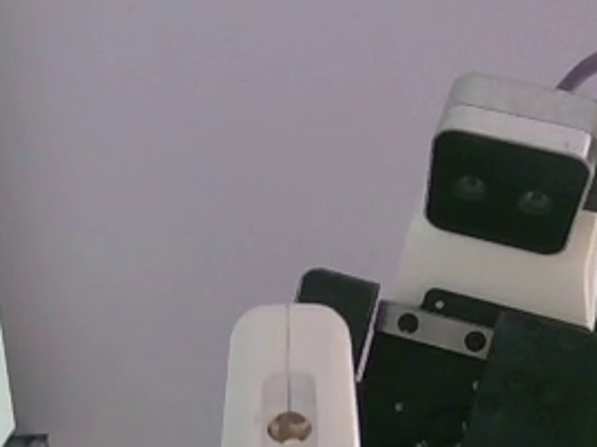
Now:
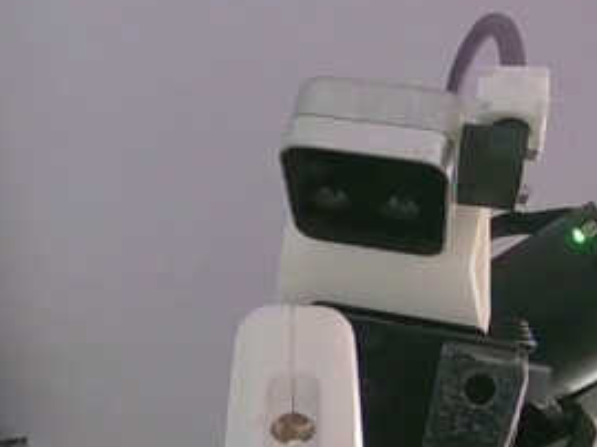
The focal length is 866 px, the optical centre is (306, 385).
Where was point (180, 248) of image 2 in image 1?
[213, 255]
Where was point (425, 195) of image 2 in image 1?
moved
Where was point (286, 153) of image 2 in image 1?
moved
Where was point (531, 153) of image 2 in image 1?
moved
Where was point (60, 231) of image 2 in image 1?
[96, 230]
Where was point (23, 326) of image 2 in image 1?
[52, 322]
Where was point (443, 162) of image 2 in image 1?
moved
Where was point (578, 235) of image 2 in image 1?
moved
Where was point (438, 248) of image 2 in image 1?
moved
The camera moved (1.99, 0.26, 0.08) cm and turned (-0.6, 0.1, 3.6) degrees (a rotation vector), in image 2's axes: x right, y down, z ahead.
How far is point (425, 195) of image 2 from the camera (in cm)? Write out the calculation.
Same point in image 1: it moved, so can't triangulate
Estimated depth ~ 20.7 cm
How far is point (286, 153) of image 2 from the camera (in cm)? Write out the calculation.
Same point in image 1: it moved, so can't triangulate
Estimated depth ~ 20.6 cm
